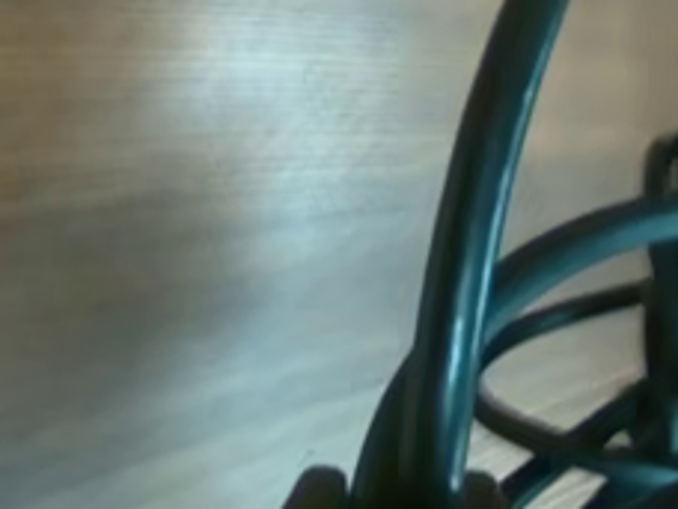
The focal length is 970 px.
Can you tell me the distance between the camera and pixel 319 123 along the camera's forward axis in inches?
12.28

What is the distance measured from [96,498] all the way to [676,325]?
0.539 ft

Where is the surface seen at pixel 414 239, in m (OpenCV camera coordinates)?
(0.029, -0.006, 0.360)

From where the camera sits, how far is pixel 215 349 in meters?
0.30

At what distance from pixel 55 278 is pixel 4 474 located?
5.1 centimetres

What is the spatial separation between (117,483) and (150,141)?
97mm

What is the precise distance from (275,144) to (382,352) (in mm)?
97

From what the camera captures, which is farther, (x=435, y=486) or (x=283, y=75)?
(x=283, y=75)

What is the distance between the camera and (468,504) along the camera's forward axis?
8.5 cm

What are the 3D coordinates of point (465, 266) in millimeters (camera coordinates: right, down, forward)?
(13, 1, 98)

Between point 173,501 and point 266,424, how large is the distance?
38mm

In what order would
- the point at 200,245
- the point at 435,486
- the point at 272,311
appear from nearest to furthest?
the point at 435,486
the point at 200,245
the point at 272,311

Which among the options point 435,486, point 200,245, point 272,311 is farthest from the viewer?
point 272,311

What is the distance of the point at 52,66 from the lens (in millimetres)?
241

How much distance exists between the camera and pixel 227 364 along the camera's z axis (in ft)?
1.00

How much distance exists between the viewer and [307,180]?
31.4 cm

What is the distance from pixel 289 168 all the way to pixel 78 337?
8.4cm

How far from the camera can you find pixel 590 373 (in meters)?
0.48

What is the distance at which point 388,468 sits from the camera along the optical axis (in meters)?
0.10

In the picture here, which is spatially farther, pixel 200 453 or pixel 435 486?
pixel 200 453

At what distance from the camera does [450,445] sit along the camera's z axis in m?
0.10

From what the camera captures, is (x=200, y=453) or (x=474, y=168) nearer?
(x=474, y=168)

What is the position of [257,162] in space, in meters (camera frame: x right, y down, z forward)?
(-0.024, -0.029, 0.296)
